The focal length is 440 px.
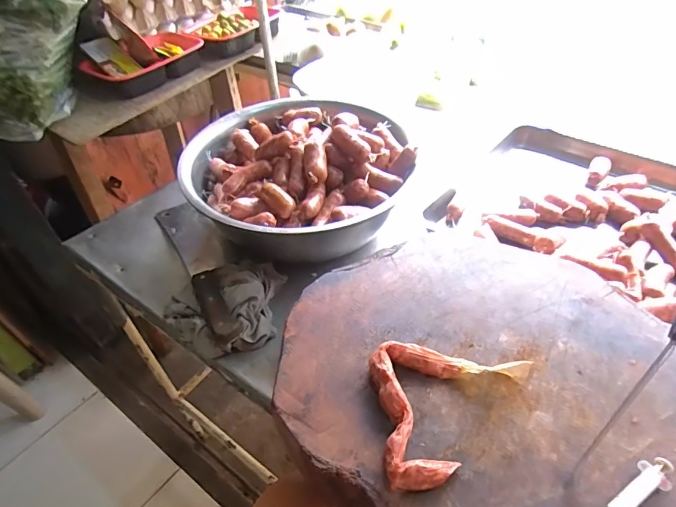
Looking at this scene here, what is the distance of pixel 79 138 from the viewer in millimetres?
759

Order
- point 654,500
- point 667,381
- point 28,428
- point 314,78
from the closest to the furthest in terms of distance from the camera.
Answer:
1. point 654,500
2. point 667,381
3. point 314,78
4. point 28,428

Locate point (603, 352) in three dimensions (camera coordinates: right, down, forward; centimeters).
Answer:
(27.5, 10.4, 44.4)

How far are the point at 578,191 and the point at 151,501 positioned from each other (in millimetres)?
1162

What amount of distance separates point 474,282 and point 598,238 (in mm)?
313

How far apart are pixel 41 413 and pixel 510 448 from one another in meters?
1.339

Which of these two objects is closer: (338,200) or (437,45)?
(338,200)

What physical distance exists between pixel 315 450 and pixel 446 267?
0.891 feet

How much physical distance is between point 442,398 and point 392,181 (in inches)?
13.80

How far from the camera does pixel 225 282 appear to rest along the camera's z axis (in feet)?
2.095

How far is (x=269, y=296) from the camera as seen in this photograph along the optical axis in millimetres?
646

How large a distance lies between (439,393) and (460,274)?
16.7cm

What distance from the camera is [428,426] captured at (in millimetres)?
388

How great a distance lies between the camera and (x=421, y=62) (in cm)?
116.4

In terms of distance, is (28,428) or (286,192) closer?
(286,192)

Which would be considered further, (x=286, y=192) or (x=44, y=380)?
(x=44, y=380)

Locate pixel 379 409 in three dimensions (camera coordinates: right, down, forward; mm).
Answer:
(39, 149, 399)

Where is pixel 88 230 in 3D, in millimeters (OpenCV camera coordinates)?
(-431, -35, 759)

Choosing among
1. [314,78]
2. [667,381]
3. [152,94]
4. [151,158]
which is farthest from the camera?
[151,158]

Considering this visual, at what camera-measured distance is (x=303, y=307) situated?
1.626 ft

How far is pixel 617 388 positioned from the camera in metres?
0.412

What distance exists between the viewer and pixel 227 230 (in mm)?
694

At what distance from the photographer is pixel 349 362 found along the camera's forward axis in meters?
0.440
